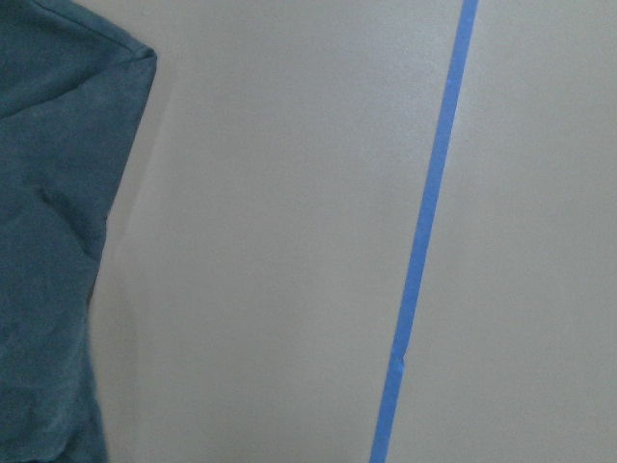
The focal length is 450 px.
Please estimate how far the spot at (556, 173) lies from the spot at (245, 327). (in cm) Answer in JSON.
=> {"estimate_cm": 22.9}
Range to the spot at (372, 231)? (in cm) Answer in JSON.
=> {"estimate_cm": 29.2}
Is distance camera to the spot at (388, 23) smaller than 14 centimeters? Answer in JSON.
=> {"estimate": false}
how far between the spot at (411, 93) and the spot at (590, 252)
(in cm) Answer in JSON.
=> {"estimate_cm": 15.7}
